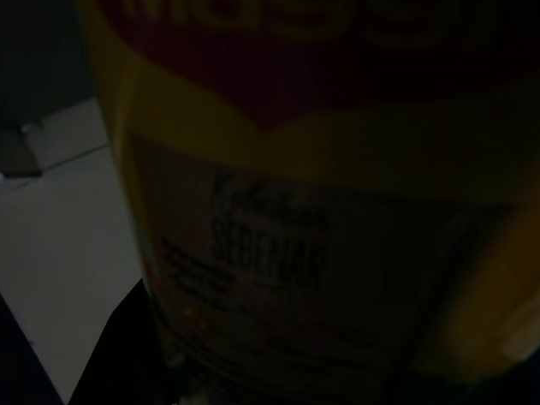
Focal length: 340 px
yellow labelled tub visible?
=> yep
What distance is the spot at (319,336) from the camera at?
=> 6 cm, roughly.
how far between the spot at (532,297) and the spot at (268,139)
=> Roughly 5 cm.
